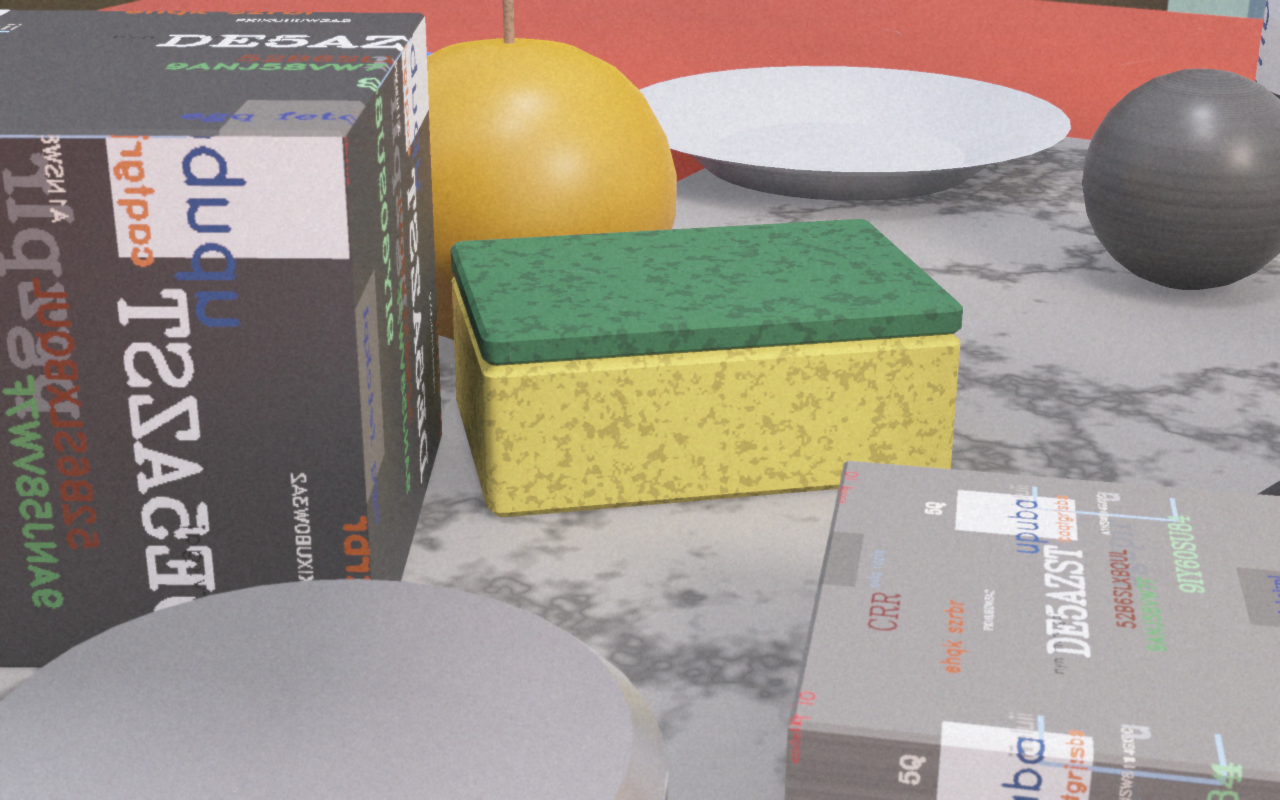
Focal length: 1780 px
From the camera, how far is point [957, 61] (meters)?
0.740
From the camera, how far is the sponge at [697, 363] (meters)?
0.334
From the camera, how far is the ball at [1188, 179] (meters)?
0.434
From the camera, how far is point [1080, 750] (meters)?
0.216
